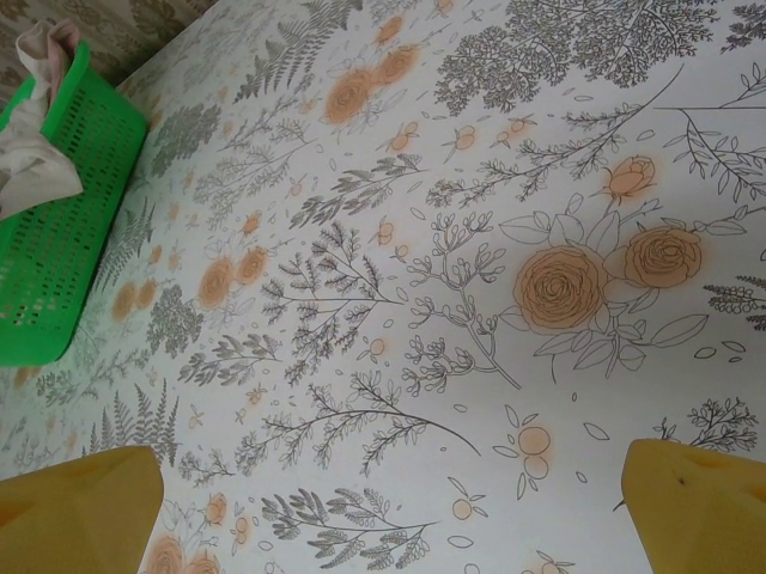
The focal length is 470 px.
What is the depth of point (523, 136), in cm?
23.8
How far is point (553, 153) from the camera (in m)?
0.224
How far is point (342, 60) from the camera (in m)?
0.359
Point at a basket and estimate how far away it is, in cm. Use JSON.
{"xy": [52, 242], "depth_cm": 46.2}
